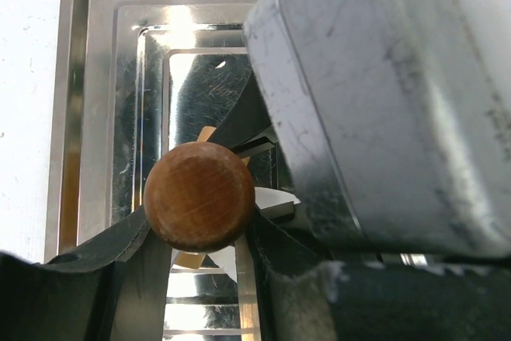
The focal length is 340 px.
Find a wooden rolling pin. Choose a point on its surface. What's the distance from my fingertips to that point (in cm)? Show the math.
Where the fingertips would meet: at (204, 197), depth ≈ 14.9 cm
Wooden rolling pin: at (198, 200), depth ≈ 8.8 cm
Ahead = object depth - fingertip depth = 8.8 - 14.9 = -6.1 cm
Right of the fingertips ≈ 0.0 cm
Down from the fingertips ≈ -0.6 cm
Straight-line distance = √(ahead² + right² + down²) = √((-6.1)² + 0.0² + (-0.6)²) = 6.1 cm
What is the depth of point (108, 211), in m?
0.261
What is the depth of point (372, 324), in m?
0.030
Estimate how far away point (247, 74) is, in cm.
27.4
